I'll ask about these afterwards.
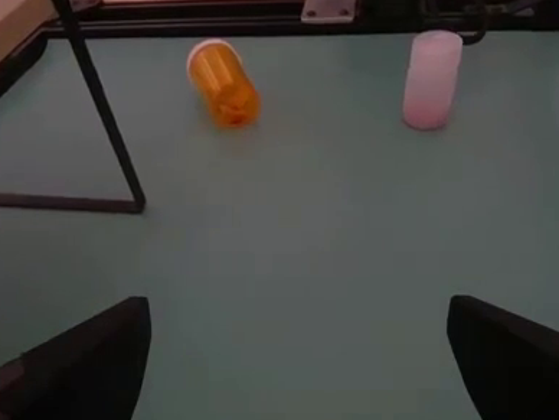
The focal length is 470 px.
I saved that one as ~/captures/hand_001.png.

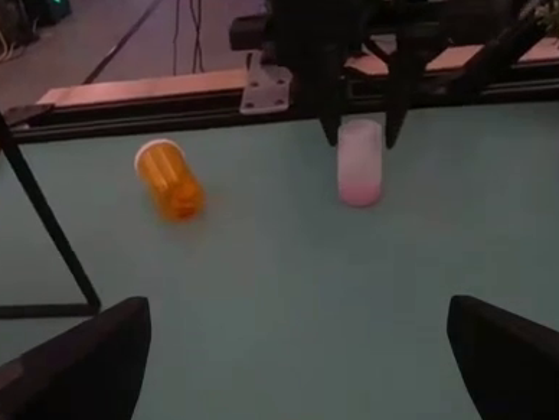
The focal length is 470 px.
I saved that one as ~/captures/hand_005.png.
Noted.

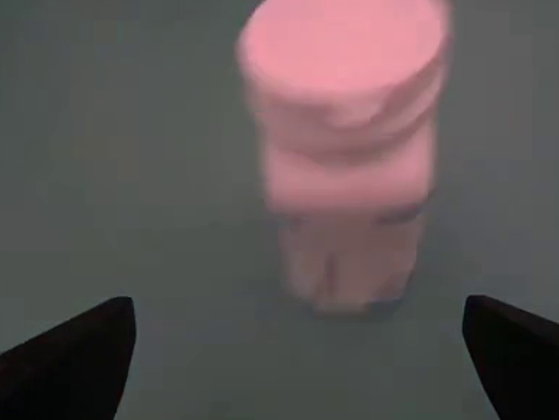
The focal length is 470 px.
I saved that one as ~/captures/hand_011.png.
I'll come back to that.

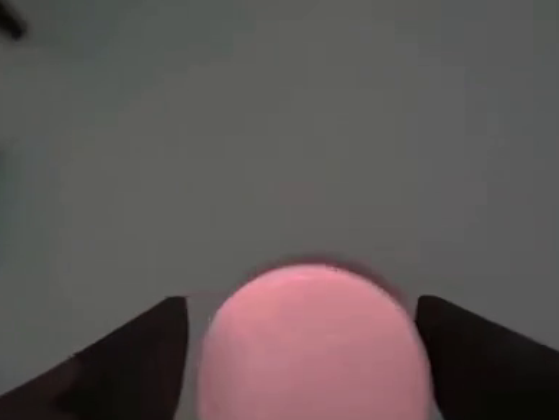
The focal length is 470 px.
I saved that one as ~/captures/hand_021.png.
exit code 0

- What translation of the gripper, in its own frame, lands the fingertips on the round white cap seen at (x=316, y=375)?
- Go 0.2 centimetres to the right, 0.8 centimetres down and 1.0 centimetres back.
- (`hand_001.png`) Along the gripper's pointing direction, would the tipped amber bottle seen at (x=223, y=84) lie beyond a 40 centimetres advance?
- no
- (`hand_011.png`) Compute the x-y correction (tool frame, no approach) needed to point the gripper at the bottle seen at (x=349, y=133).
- About 0.7 centimetres to the right and 4.3 centimetres up.
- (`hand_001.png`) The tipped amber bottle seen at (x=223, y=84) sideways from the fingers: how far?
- Around 3.8 centimetres to the left.
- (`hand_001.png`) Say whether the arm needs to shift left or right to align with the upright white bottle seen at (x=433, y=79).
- Right, that's it.
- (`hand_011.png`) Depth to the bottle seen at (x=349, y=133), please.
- The depth is 9.0 centimetres.
